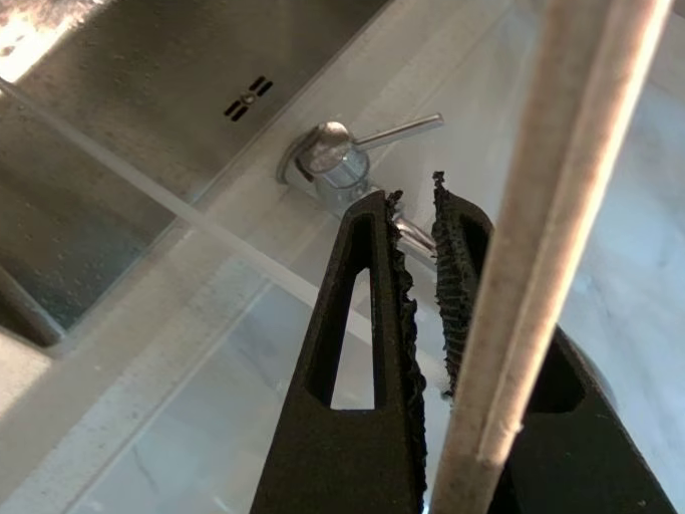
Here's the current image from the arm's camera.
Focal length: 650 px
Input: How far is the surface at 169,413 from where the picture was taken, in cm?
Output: roughly 55.8 cm
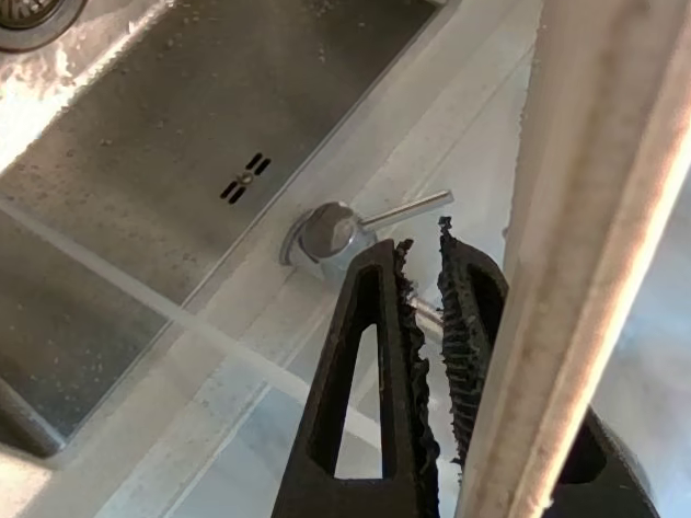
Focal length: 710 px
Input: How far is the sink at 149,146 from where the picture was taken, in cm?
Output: roughly 57.8 cm
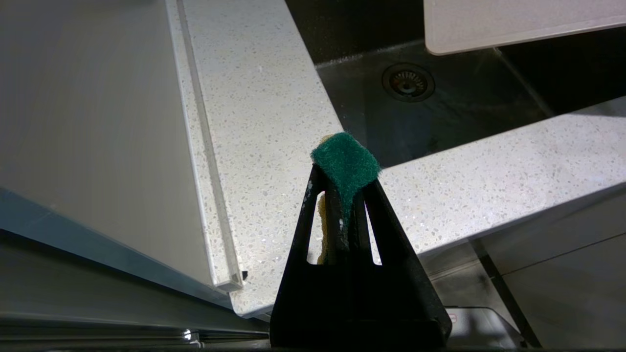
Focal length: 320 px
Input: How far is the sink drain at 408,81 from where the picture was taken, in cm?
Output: roughly 71.7 cm
